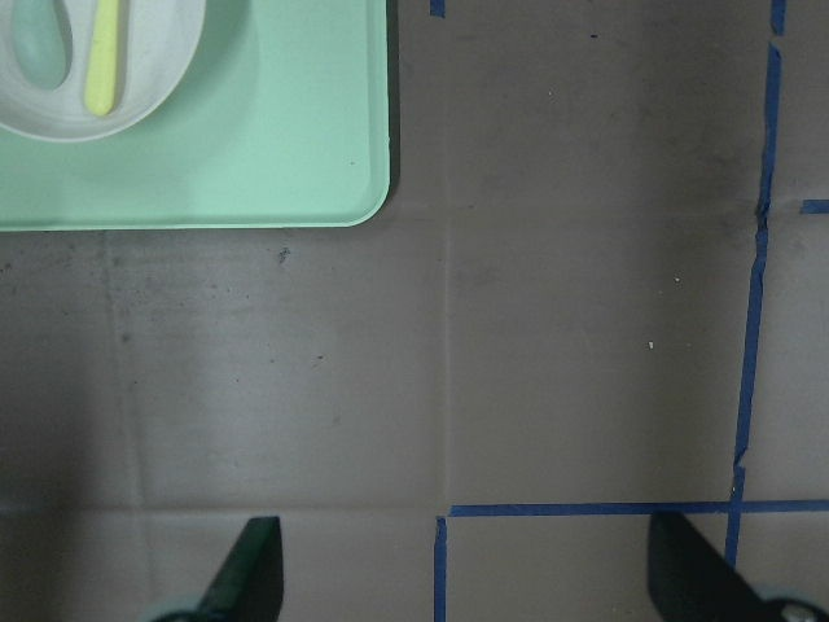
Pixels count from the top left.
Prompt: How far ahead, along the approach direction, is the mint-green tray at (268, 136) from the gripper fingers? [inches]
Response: Around 11.2 inches

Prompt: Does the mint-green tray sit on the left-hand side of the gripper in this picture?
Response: Yes

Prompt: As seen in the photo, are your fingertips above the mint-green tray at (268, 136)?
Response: No

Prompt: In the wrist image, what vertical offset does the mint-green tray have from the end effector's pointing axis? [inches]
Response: 6.2 inches up

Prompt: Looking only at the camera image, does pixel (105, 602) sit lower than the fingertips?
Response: Yes

